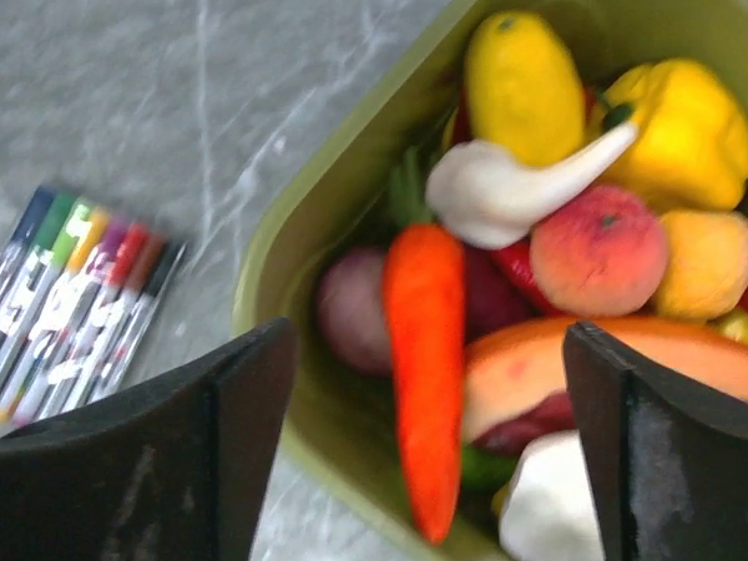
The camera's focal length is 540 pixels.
the peach at (599, 242) width	6.2 centimeters
